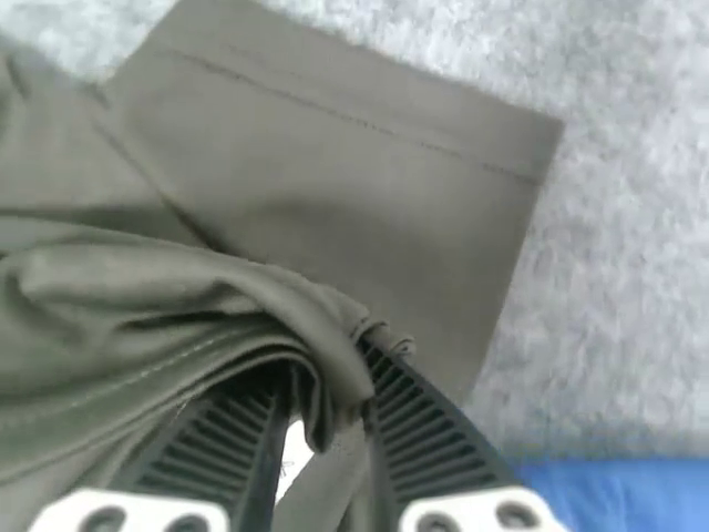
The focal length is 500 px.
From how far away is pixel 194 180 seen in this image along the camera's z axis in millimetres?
139

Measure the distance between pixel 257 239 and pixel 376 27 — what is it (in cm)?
7.2

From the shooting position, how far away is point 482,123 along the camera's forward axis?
15.2 centimetres

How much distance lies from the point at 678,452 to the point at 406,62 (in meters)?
0.162

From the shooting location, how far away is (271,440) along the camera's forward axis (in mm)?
99

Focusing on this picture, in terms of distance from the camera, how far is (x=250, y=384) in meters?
0.110

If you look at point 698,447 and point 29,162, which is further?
point 698,447

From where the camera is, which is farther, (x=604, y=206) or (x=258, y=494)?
(x=604, y=206)

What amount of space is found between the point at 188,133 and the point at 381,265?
0.065 m

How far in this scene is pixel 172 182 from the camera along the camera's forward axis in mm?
138

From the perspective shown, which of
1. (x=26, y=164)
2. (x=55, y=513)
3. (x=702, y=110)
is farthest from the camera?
(x=702, y=110)

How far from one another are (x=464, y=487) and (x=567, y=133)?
0.392 feet

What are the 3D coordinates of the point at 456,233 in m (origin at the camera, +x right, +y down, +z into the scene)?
(0.032, -0.008, 0.150)

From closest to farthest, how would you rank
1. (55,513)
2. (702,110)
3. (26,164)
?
(55,513), (26,164), (702,110)

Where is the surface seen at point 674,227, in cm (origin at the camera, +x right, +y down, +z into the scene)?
(10.7, -1.1, 16.6)

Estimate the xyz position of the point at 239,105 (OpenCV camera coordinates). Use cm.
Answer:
(-3.1, -4.3, 14.1)

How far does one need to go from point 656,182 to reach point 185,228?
148 mm

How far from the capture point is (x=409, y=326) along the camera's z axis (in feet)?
0.495

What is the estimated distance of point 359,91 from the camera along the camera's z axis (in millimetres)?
144

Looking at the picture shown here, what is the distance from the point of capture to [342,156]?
14.4cm

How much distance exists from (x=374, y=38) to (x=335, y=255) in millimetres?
65

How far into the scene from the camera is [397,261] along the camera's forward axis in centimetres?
14.8
